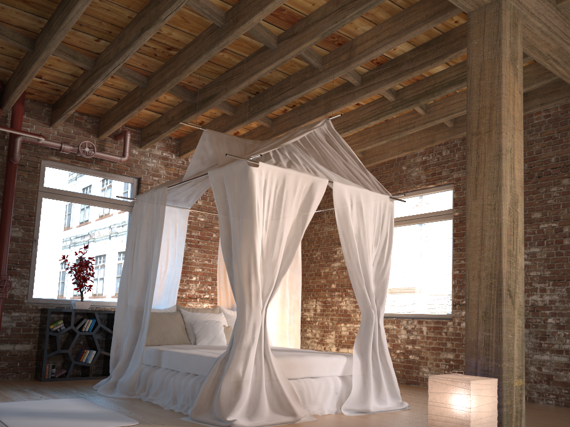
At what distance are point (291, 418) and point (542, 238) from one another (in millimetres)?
3624

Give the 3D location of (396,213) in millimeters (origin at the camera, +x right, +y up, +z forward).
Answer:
(1627, -2, 7856)

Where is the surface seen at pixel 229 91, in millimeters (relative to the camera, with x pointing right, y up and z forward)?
(-596, 1299, 5964)

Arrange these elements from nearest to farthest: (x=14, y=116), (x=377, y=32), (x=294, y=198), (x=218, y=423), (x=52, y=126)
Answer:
(x=218, y=423)
(x=294, y=198)
(x=377, y=32)
(x=14, y=116)
(x=52, y=126)

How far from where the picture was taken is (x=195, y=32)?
17.6ft

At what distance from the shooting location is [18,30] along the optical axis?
5.39 m

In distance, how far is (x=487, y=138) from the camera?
149 inches

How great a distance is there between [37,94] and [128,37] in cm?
217

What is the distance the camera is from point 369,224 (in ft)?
17.1

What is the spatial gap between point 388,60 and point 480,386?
3.70m

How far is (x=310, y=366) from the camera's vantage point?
475cm

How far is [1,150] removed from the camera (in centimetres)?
659

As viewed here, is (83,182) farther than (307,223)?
Yes

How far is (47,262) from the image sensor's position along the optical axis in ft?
22.3

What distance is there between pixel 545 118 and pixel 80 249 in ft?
18.9

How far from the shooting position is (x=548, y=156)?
20.0ft

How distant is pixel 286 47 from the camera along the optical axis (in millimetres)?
5234

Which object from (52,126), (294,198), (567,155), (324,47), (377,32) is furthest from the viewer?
(52,126)

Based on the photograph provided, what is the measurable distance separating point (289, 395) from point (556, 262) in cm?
341

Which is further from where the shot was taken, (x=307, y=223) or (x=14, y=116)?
(x=14, y=116)

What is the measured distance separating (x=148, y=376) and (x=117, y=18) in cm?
336

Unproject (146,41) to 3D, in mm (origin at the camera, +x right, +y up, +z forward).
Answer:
(-1238, 1528, 5024)

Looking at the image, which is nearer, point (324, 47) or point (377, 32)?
point (377, 32)
